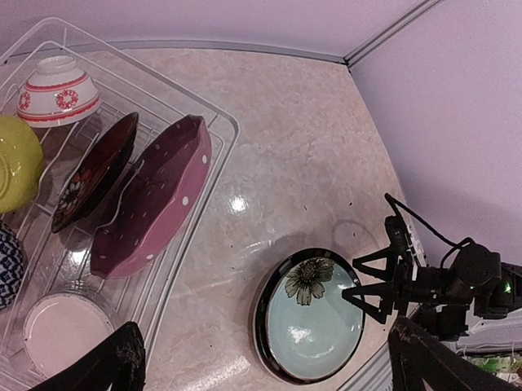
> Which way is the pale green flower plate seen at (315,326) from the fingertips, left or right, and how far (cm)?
8.5 centimeters to the right or so.
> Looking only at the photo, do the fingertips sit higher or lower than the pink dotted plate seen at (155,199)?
In the photo, the fingertips appear lower than the pink dotted plate seen at (155,199).
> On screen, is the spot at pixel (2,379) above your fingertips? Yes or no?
No.
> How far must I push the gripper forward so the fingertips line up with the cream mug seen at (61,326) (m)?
About 0.037 meters along the axis.
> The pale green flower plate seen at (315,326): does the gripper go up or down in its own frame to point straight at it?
Move down.
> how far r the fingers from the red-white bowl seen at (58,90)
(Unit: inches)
Something like 12.2 inches.
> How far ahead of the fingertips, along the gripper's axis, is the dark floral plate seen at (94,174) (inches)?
Around 5.6 inches to go.
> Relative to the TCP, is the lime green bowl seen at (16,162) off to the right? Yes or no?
no
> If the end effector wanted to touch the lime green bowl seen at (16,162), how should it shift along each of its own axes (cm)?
The gripper should go 24.4 centimeters to the left, 2.4 centimeters up and 14.4 centimeters forward.
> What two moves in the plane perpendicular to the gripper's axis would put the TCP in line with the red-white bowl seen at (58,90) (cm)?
To line the gripper up with the red-white bowl seen at (58,90) in its own frame, it should move 21.8 centimeters to the left and 8.3 centimeters up.
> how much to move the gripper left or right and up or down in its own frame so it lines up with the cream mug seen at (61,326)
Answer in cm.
The sideways and vertical offset from the gripper's axis to the cream mug seen at (61,326) is 14.3 centimeters to the left and 6.4 centimeters down.
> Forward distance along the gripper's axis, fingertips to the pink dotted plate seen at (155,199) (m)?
Roughly 0.126 meters ahead of the tips.
